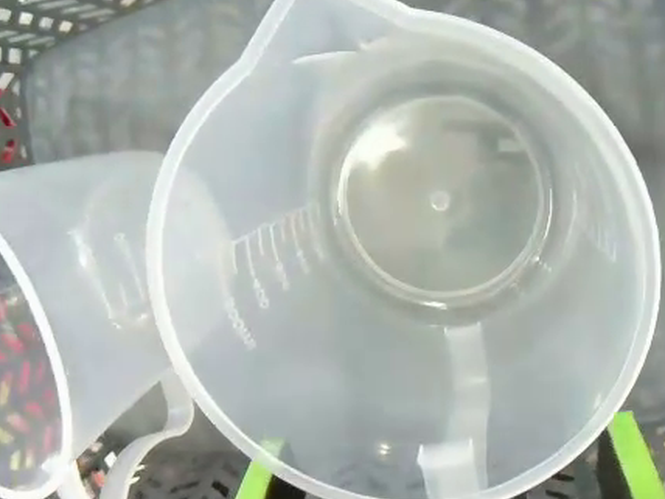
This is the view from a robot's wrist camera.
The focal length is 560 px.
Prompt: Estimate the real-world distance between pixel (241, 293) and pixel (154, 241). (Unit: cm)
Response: 3.6 centimeters

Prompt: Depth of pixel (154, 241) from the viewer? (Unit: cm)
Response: 10.7 centimeters

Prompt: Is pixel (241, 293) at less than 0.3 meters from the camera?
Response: yes

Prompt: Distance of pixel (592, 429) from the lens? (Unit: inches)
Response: 3.7 inches

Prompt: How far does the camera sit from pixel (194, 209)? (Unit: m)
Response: 0.115 meters

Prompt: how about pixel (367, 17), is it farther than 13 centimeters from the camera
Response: no

